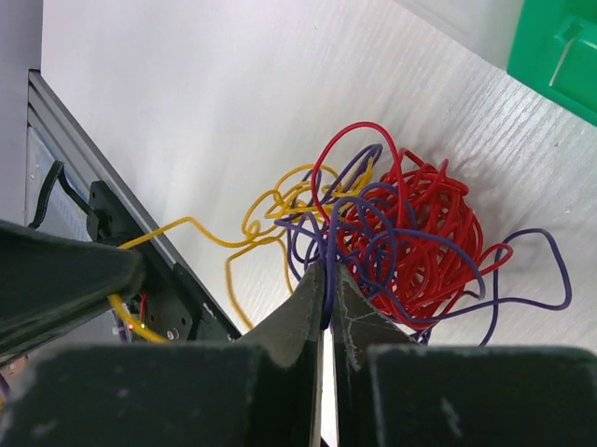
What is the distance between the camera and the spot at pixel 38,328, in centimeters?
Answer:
roughly 12.9 centimeters
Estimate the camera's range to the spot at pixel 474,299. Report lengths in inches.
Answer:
roughly 6.9 inches
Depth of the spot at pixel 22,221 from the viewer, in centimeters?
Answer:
roughly 66.0 centimeters
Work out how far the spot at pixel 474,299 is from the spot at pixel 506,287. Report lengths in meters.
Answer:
roughly 0.016 meters
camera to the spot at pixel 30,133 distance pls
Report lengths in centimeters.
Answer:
roughly 56.1 centimeters
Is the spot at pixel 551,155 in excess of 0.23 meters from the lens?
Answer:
no
